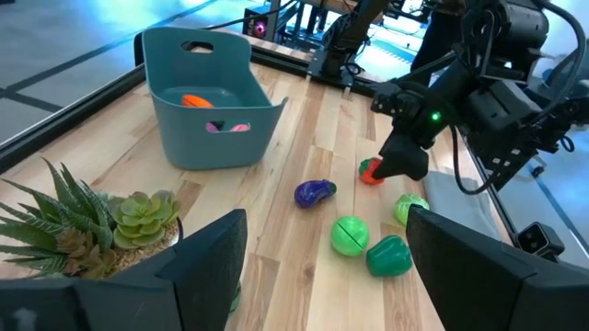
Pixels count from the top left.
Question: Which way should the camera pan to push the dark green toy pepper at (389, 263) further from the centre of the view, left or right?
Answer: Left.

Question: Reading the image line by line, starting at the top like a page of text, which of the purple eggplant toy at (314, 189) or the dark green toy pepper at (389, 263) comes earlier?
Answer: The purple eggplant toy.

